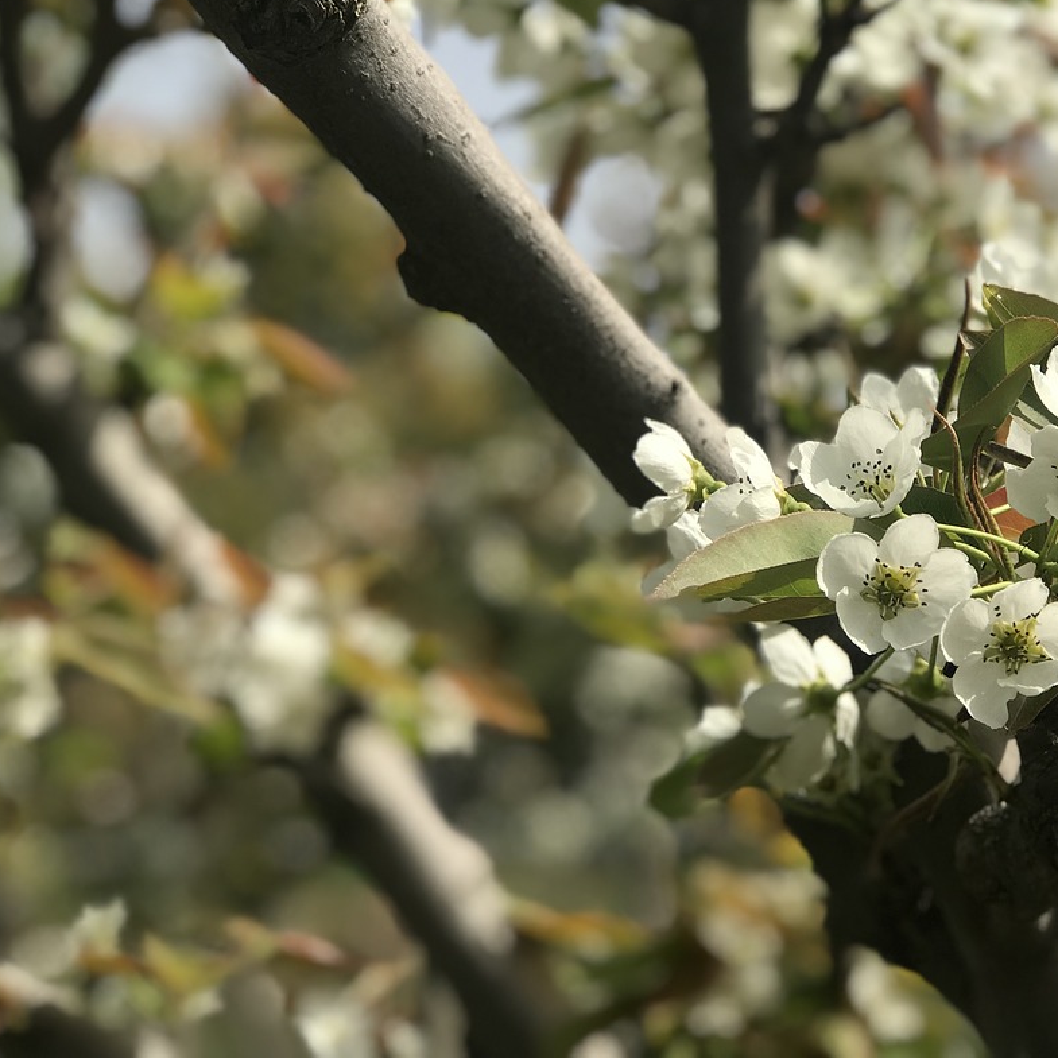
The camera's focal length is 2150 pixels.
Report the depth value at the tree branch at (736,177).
27.5 inches, roughly.

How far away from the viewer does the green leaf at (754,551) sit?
16.6 inches.

